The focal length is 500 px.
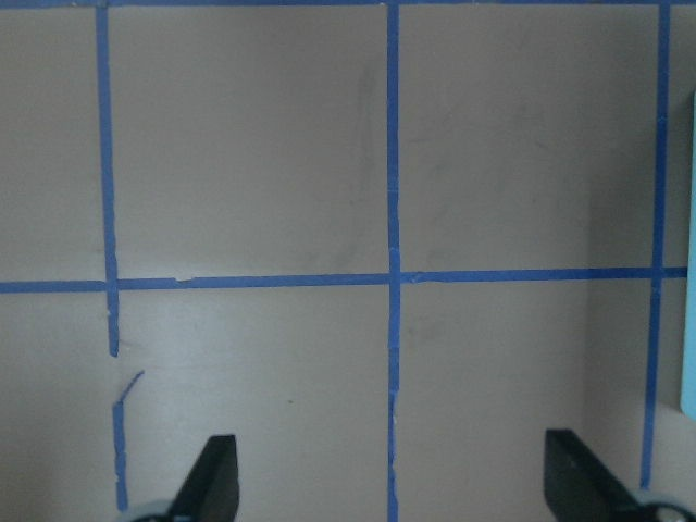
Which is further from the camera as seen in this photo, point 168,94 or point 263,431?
point 263,431

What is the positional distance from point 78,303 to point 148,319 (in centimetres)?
6.1

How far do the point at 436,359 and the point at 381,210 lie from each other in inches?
5.66

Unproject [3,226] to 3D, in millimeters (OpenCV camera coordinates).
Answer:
(-301, -27, 430)

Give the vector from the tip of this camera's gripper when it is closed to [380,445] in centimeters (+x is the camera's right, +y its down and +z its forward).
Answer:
(1.3, 11.2, 30.1)

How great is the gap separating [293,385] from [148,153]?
0.781 ft

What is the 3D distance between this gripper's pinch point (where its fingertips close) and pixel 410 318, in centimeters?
29.4

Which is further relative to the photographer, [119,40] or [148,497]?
[148,497]

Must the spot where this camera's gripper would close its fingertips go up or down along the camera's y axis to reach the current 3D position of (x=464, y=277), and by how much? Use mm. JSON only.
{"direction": "up", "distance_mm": 42}

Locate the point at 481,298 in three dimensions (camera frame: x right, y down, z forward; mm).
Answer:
(114, 37, 452)

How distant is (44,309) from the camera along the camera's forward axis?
43.8 cm

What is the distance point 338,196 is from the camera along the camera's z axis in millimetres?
439

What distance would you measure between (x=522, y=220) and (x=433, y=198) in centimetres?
8.2

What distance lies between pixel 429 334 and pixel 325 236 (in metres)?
0.128

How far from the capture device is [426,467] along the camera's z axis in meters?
0.465

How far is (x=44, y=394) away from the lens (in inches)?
17.50

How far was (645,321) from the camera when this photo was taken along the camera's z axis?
0.460 meters

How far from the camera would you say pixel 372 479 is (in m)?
0.464

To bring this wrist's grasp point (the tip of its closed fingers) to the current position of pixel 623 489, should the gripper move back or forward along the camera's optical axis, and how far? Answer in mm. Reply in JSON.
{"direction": "back", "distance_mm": 47}

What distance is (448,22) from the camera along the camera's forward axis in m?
0.429

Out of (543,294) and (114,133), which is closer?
(114,133)

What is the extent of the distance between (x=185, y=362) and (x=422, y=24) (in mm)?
360

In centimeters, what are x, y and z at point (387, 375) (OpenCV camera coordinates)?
(3.0, 10.7, 45.5)

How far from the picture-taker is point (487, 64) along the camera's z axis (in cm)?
43.3

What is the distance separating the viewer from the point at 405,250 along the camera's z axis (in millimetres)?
445
